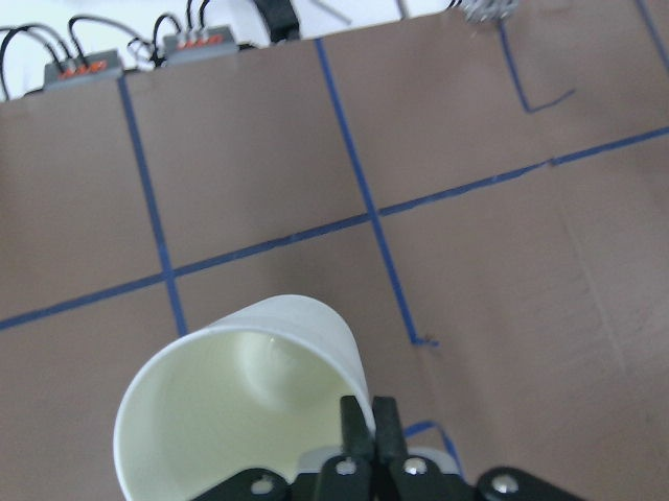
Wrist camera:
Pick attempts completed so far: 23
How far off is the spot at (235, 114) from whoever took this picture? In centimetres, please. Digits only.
58
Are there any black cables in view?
Yes, there are black cables at the top left.
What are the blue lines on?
The brown surface
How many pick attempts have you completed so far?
23 pick attempts
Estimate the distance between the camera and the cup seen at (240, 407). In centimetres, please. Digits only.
21
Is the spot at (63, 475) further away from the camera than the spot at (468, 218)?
No
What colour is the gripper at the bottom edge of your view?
Mostly black
